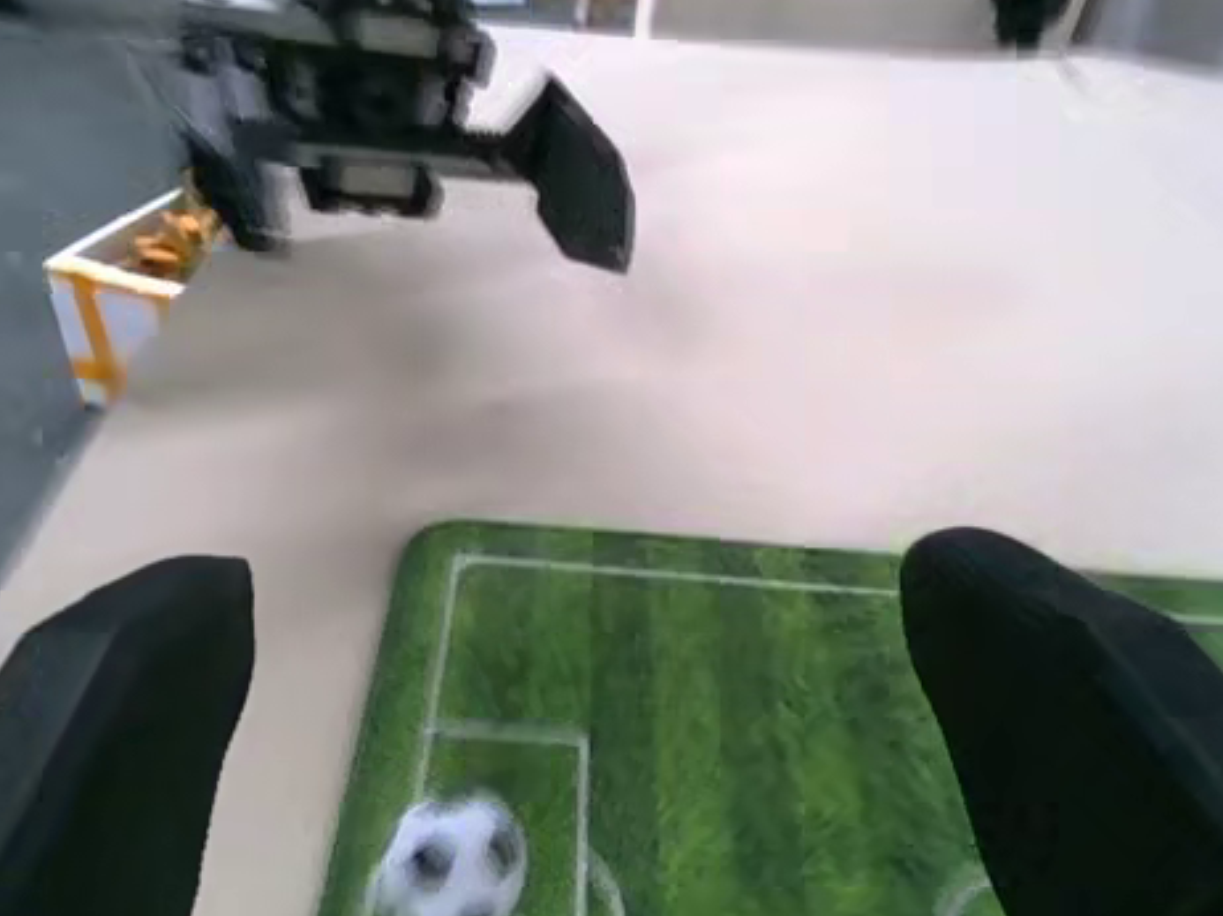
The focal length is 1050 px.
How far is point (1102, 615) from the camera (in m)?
0.075
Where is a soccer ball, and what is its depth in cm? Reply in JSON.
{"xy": [453, 869], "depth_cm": 18.3}
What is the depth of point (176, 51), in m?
0.277
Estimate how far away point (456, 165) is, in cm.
29.1
